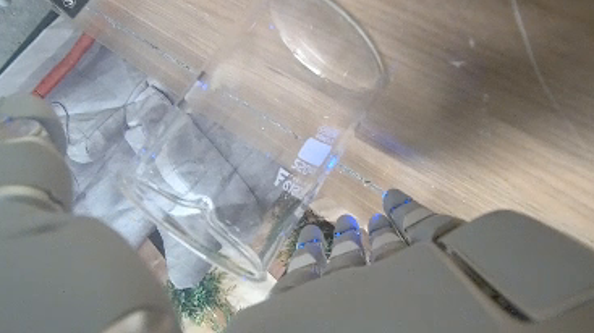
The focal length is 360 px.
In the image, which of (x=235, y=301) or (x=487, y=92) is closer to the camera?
(x=487, y=92)

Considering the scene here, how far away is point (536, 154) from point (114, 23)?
1.708 ft

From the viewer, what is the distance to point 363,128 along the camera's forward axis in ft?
0.753

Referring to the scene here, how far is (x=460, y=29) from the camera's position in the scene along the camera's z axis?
4.23 inches

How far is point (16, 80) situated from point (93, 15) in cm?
47.4

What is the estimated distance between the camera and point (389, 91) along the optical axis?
0.549ft

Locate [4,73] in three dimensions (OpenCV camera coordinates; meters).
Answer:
(-0.677, -0.197, 0.903)

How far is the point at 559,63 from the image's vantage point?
0.306 ft

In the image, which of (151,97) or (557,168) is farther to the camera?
(151,97)

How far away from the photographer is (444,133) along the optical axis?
0.165m

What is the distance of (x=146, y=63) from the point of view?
632 mm

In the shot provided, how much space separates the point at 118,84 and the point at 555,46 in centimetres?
86.7

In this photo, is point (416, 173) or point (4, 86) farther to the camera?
point (4, 86)

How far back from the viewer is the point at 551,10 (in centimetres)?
8.3

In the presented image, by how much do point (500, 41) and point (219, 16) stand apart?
0.572 feet

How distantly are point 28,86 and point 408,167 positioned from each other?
0.947 meters

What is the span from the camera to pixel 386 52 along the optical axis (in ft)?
0.470

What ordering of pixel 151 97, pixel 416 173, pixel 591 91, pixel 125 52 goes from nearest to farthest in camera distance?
pixel 591 91 → pixel 416 173 → pixel 125 52 → pixel 151 97

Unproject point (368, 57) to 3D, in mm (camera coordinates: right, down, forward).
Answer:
(30, -41, 148)

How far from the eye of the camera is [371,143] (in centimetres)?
24.4

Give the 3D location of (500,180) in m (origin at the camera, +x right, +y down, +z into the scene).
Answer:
(0.098, 0.006, 0.167)

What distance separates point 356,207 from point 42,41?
2.795 feet

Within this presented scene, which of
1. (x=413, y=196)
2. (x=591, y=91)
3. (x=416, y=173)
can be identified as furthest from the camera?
(x=413, y=196)
